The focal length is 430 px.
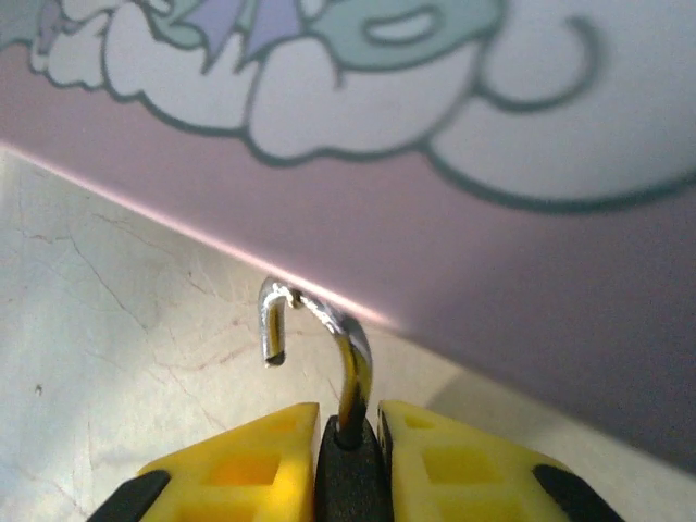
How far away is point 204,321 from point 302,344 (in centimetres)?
3.6

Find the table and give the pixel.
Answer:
(121, 327)

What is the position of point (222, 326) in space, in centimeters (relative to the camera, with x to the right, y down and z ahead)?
(-3.7, 1.9, 12.9)

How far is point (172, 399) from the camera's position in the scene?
0.134 m

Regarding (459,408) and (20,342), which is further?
(20,342)

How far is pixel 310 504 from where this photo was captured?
0.066 m

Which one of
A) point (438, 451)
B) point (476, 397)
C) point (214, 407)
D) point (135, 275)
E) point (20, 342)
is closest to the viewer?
point (438, 451)

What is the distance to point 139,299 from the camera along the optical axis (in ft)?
0.482

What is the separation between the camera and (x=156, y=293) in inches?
5.66

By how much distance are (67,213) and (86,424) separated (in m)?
0.083

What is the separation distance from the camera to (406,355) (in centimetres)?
10.4

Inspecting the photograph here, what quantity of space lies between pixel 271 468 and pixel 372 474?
17 millimetres

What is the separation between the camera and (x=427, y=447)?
0.230 feet

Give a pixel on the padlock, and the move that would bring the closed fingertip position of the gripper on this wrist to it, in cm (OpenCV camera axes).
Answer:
(346,462), offset (-0.1, 0.0, -1.8)

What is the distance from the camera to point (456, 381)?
0.098 m

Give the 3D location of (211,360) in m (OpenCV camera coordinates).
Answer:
(-0.040, 0.030, 0.129)

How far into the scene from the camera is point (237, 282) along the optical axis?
0.129 m

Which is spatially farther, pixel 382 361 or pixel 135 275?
pixel 135 275

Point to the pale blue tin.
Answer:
(511, 273)

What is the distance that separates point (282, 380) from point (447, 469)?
2.32 inches
